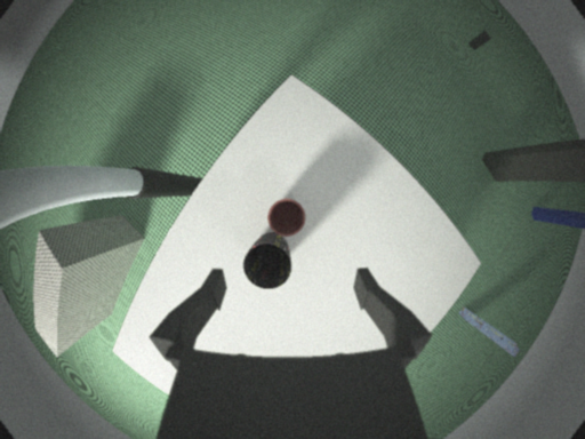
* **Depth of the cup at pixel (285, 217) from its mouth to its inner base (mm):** 86 millimetres
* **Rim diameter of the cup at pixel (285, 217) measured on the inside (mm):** 69 millimetres
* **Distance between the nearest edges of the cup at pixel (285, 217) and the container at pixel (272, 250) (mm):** 10 millimetres
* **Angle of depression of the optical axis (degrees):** 83°
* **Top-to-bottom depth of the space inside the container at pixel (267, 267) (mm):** 140 millimetres
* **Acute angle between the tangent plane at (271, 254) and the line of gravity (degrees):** 90°
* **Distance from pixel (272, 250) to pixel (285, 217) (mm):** 89 millimetres
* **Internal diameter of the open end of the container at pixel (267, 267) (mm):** 91 millimetres
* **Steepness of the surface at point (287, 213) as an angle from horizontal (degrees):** 0°
